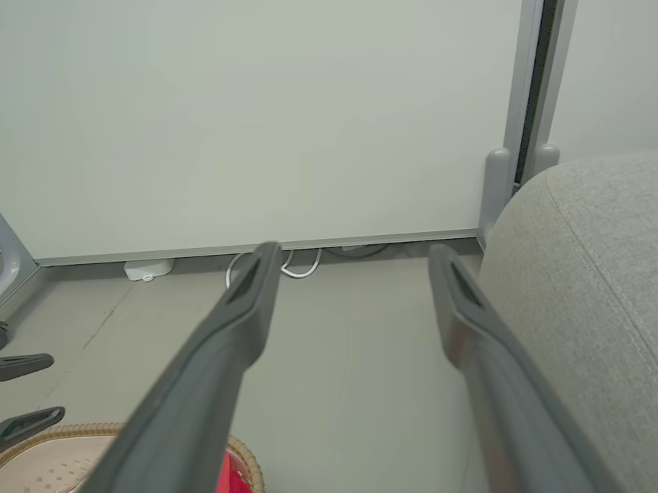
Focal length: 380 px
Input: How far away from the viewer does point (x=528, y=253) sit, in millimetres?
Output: 306
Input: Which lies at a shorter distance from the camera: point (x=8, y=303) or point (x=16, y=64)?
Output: point (x=16, y=64)
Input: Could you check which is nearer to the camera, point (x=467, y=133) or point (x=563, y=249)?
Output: point (x=563, y=249)
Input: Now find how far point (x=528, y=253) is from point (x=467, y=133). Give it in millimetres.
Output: 350
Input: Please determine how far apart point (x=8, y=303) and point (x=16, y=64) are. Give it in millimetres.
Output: 531
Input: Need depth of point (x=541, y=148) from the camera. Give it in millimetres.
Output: 597
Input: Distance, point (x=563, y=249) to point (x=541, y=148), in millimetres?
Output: 410
